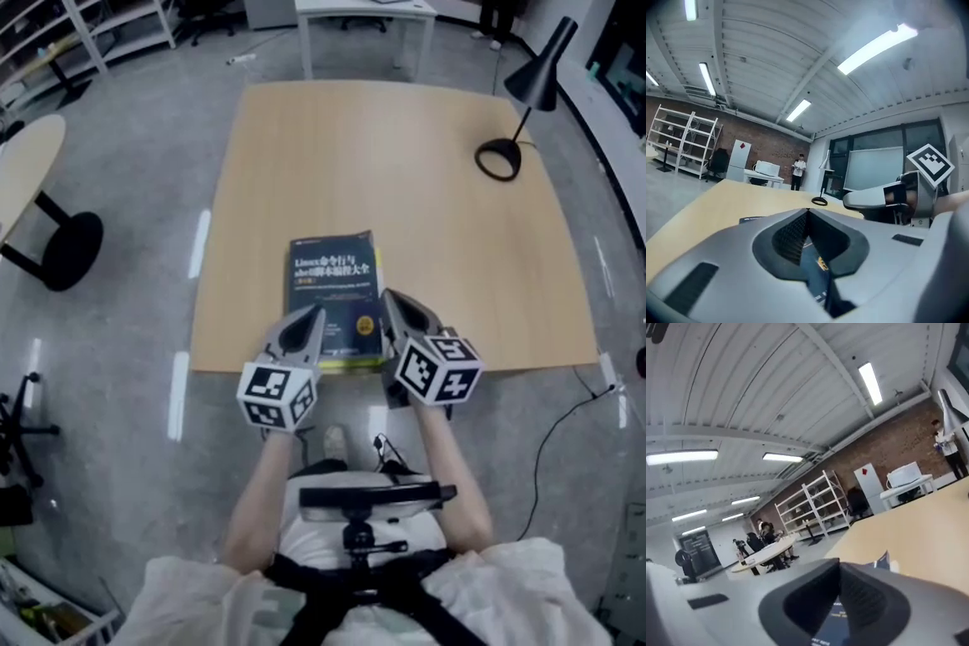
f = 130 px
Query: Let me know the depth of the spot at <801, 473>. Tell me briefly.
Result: About 5.19 m.
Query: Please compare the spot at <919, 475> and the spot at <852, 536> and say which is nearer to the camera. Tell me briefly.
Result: Going with the spot at <852, 536>.
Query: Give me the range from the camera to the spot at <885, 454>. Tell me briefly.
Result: Looks like 3.18 m.
